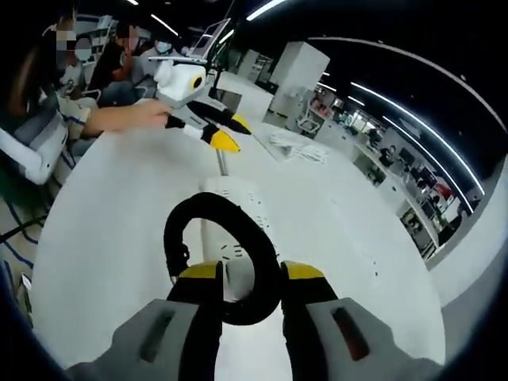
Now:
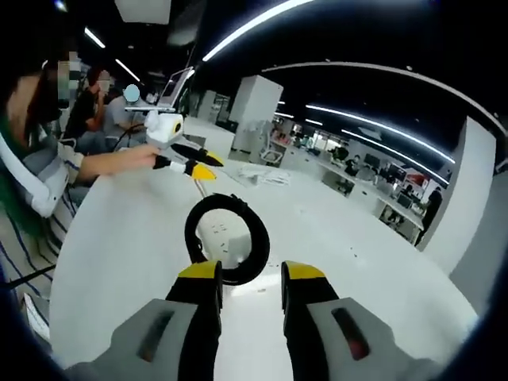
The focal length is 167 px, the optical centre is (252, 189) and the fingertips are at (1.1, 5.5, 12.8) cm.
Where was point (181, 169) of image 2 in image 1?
[197, 134]
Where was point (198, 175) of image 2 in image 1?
[218, 143]
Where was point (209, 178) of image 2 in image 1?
[230, 149]
